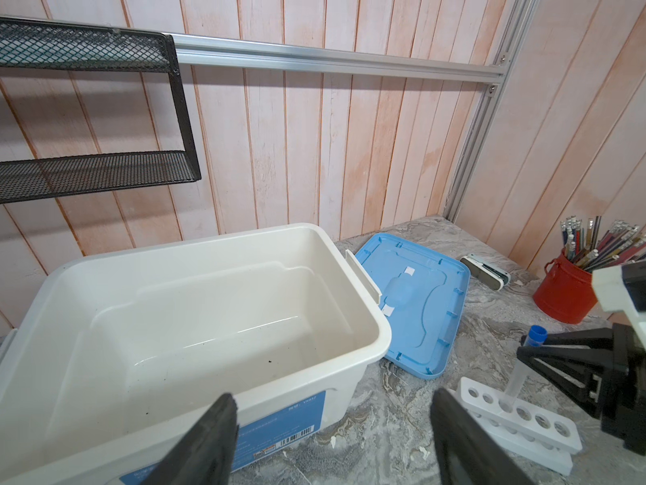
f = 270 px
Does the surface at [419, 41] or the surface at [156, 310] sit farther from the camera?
surface at [419, 41]
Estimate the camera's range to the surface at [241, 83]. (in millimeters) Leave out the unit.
448
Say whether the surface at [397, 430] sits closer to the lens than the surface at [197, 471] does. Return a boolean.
false
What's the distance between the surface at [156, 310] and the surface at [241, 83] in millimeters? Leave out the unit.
349
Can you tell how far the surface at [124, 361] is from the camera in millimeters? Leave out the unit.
392
